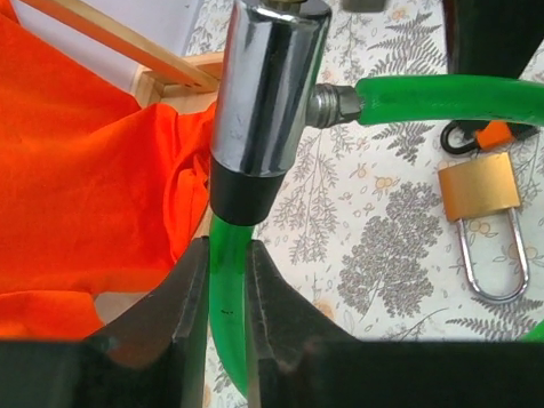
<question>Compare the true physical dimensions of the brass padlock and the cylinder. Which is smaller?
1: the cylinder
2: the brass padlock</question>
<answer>1</answer>
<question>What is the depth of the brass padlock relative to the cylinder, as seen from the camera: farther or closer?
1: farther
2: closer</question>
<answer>1</answer>
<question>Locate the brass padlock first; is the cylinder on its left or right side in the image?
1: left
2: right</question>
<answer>1</answer>
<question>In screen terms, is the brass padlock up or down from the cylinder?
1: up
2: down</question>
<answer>2</answer>
